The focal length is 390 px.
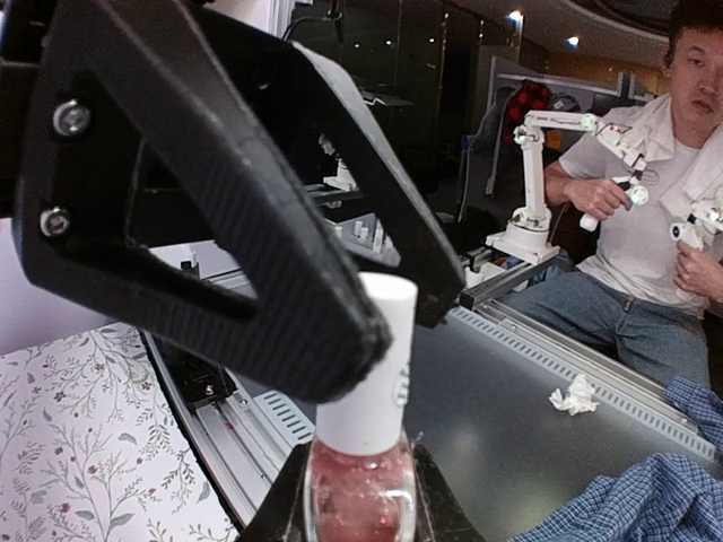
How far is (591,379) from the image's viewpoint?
50.0cm

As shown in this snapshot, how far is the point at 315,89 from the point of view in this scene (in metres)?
0.093

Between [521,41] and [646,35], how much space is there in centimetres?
158.1

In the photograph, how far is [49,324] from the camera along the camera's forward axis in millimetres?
491

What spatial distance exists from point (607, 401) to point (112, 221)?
1.977 ft

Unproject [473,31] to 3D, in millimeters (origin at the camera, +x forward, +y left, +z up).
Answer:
(3677, -1317, 2659)

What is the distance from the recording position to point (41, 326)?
0.483 m

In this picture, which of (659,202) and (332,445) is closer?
(332,445)

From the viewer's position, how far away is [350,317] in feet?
0.152

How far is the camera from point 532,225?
858 mm

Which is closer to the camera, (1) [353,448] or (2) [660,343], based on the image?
(1) [353,448]

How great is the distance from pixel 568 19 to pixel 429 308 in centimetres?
512.0

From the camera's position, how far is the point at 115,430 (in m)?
0.360

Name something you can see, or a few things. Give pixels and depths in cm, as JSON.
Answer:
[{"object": "pink bottle", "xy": [359, 497], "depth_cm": 6.2}]

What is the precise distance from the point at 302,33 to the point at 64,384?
68.4cm

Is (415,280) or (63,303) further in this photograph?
(63,303)

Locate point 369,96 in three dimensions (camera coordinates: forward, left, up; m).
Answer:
(0.607, -0.021, 0.285)

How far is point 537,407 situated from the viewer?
17.82 inches
